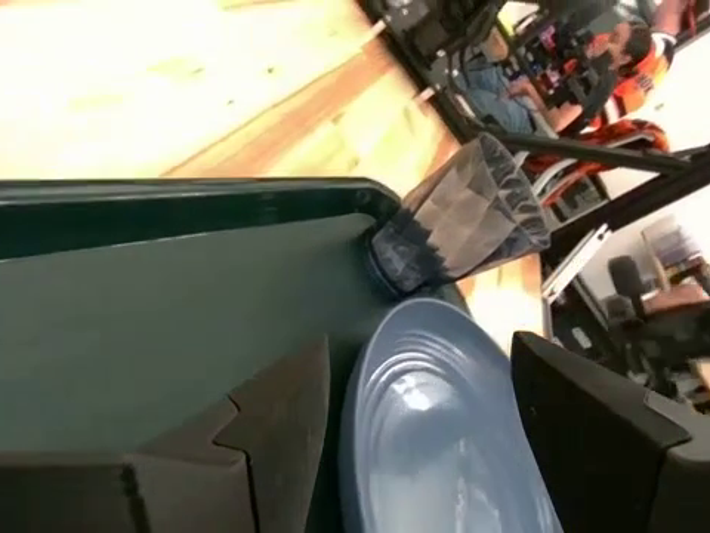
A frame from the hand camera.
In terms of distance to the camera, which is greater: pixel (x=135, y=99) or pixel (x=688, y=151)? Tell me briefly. It's pixel (x=688, y=151).
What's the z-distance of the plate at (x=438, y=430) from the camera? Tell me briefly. It's roughly 0.327 m from the lens.
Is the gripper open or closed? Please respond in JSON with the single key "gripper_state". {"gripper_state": "open"}
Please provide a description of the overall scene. Two dark gripper fingers appear at the lower edge of the view, with a glossy blue-grey dish between them. A dark green tray and a translucent, smoke-coloured cup are nearby, on or beside a light wooden surface. In the background, a person in orange and other equipment are visible at a tilted angle.
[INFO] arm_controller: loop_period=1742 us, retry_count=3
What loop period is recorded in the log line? The recorded loop period is 1742 us.
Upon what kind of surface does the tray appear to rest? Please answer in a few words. A light wooden tabletop.
